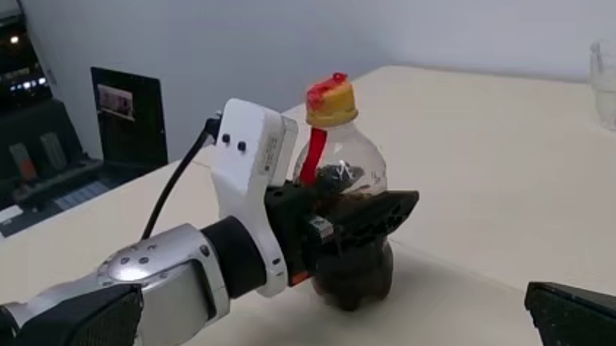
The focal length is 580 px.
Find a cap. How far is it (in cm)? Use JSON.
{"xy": [331, 98], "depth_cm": 33.6}
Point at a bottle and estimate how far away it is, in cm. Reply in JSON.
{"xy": [340, 163], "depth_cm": 35.9}
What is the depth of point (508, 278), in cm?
39.6
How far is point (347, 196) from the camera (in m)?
0.361
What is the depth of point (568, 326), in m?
0.089
